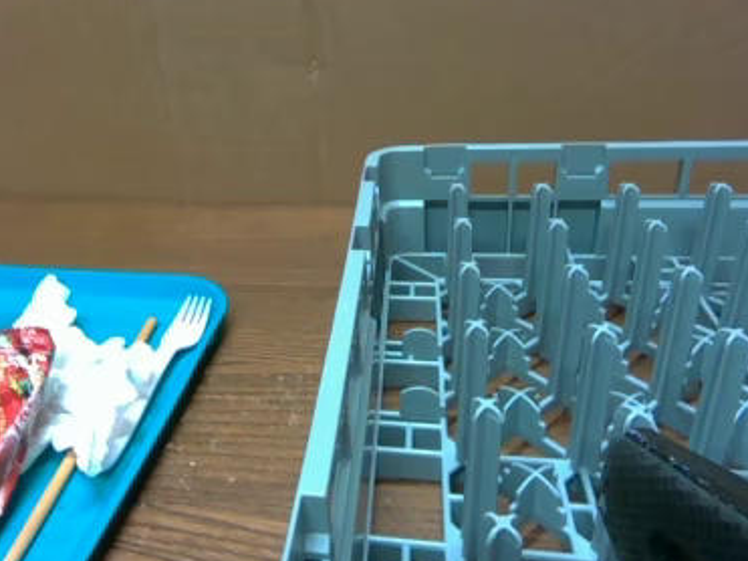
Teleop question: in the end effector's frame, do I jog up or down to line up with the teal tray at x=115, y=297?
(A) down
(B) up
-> A
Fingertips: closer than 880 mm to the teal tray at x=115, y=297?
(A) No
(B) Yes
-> B
